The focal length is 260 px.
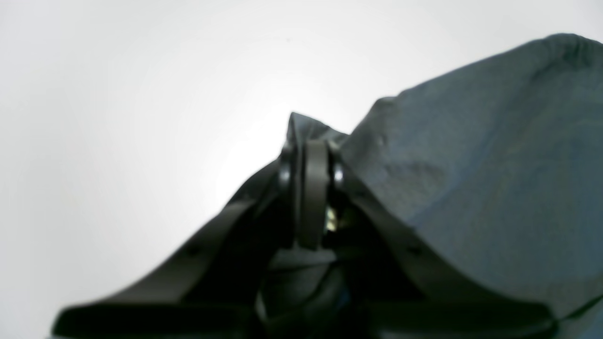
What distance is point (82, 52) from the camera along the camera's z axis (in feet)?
0.50

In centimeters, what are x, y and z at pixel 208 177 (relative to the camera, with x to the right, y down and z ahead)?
(-5.7, 0.3, 15.0)

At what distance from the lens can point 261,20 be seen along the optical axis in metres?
0.17

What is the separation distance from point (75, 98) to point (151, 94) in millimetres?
44

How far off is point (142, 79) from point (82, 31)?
0.160 feet

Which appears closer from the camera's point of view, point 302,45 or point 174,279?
point 174,279

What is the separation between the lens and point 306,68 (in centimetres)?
16.2

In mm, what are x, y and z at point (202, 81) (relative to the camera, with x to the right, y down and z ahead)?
(-64, -56, 156)

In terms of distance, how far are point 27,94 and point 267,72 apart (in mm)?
142

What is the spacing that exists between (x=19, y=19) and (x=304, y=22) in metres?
0.18

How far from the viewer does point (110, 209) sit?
0.471ft

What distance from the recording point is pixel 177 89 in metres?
0.15

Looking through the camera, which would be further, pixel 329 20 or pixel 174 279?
pixel 329 20

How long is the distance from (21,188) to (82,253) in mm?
50

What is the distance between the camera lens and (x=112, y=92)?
151mm

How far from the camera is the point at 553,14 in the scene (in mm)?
176

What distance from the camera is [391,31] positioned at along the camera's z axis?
16.9cm

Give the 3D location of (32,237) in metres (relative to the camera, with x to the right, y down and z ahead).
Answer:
(-0.150, 0.036, 0.137)

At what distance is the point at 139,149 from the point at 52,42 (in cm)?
8.7

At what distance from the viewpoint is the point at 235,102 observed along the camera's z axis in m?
0.16

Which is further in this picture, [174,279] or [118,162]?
[118,162]
